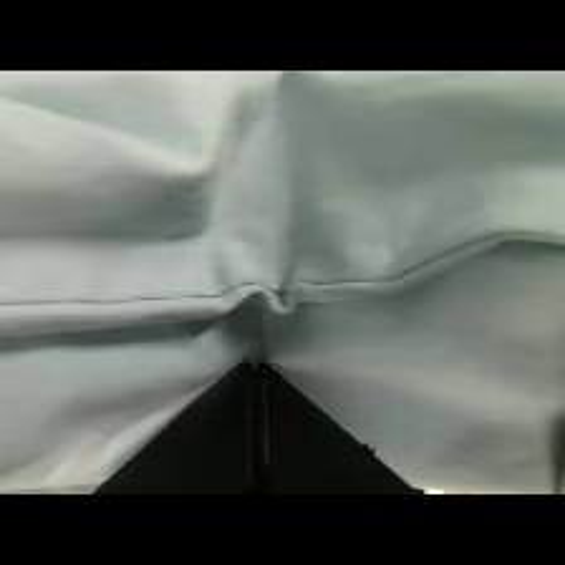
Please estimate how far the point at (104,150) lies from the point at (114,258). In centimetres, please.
They're about 2.5cm apart.
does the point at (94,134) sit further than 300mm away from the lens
no
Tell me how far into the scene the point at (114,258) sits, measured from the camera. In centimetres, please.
Roughly 14.3cm.
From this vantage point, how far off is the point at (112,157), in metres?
It's 0.136m away.
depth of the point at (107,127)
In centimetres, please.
The point at (107,127) sits about 13.7cm away.
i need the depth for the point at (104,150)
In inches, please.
Depth: 5.4in.
